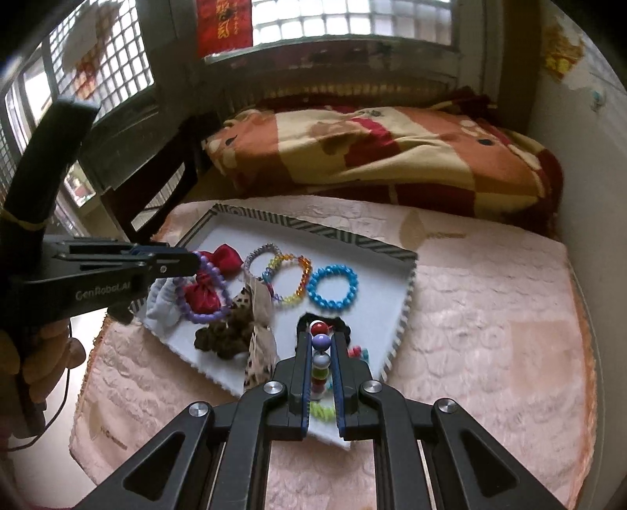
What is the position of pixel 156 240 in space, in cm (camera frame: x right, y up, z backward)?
(-30.1, 6.9, -38.0)

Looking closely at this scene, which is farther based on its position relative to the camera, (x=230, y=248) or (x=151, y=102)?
(x=151, y=102)

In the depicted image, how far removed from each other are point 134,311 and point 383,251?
0.348 meters

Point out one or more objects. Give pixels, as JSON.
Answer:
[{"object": "multicoloured bead bracelet", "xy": [319, 353]}]

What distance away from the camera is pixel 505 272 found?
0.908 ft

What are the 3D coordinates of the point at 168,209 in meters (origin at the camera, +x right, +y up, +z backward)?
(-0.393, 0.180, -0.539)

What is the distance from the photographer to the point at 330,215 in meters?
0.345

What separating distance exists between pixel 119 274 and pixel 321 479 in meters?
0.232

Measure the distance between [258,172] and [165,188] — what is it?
343 millimetres

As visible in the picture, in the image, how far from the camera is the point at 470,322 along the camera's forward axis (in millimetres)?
247

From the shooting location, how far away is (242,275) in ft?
1.042

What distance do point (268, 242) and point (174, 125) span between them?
2.025 feet

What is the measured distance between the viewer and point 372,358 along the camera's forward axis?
237 mm

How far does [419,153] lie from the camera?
291 mm

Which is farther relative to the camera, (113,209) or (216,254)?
(113,209)

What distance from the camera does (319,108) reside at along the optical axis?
17.64 inches

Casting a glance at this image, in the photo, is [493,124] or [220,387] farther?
[493,124]

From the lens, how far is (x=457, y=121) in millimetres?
352
